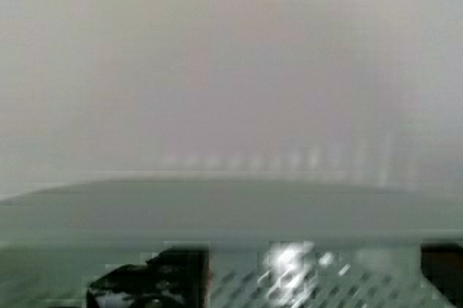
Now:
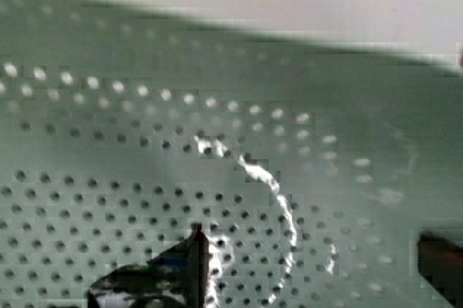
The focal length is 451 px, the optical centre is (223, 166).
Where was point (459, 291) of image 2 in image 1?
on the gripper
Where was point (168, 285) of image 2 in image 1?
on the gripper
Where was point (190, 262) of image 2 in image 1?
on the gripper
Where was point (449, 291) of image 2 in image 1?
on the gripper
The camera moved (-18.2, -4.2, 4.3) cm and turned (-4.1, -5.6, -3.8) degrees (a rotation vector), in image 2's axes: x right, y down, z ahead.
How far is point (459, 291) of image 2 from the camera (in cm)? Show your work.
Same point in image 1: it moves with the camera, so can't triangulate
Depth by eye: about 14.6 cm
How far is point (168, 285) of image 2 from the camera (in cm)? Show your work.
Same point in image 1: it moves with the camera, so can't triangulate
Depth by eye: about 11.6 cm
